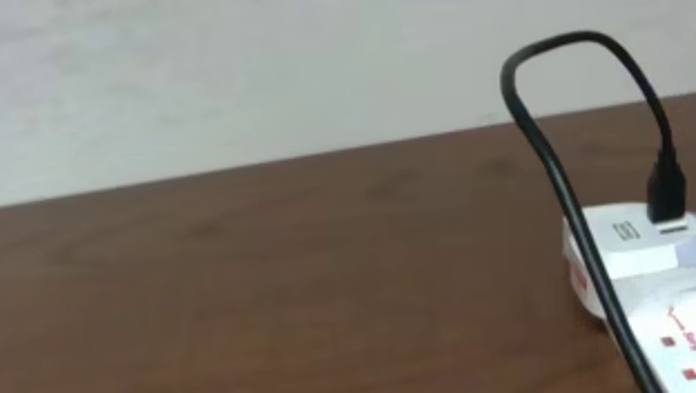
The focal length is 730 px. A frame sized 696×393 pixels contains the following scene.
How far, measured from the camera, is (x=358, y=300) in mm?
425

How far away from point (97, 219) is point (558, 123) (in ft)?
1.26

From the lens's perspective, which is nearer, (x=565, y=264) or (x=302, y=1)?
(x=565, y=264)

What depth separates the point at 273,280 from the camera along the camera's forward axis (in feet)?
1.52

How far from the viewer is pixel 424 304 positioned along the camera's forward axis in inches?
16.06

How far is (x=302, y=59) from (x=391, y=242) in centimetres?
19.7

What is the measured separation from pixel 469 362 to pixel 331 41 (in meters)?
0.32

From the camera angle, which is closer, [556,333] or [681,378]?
[681,378]

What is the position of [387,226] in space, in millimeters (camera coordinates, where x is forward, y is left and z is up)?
(495, -28, -21)

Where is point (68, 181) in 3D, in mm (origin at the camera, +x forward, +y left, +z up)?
(640, 239, 11)

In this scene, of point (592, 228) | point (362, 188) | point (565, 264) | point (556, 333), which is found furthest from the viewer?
point (362, 188)

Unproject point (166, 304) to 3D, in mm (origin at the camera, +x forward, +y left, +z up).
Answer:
(459, 113, -68)

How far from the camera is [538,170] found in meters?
0.53

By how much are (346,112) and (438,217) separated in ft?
0.53

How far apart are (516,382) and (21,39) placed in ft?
1.53

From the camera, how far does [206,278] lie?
48.1cm

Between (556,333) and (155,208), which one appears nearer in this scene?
(556,333)

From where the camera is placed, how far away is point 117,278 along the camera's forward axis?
503mm

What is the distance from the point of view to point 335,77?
60.5cm

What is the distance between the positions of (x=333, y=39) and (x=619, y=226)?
32.1cm

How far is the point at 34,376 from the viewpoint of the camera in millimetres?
417

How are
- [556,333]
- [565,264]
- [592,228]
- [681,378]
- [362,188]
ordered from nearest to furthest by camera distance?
[681,378] < [592,228] < [556,333] < [565,264] < [362,188]

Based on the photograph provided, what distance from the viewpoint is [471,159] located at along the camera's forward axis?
1.854 feet
